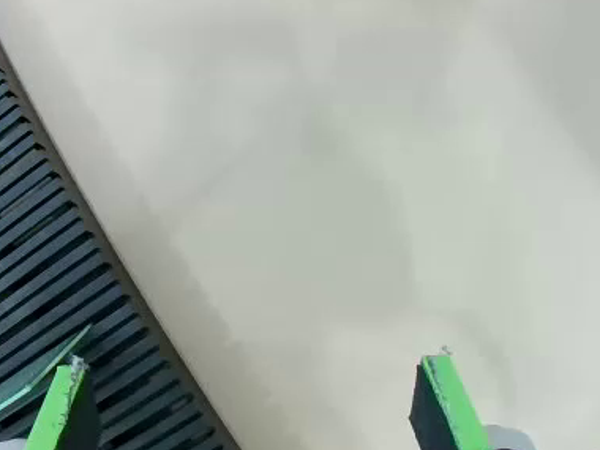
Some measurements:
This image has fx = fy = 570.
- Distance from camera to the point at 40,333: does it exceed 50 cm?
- no
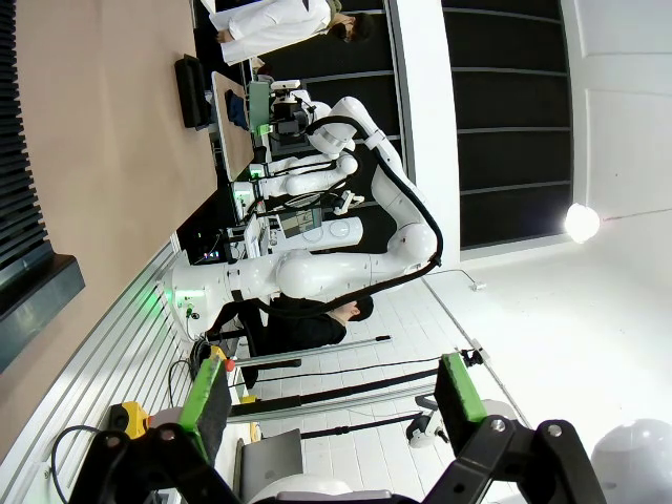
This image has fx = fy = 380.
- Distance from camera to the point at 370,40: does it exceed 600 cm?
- no
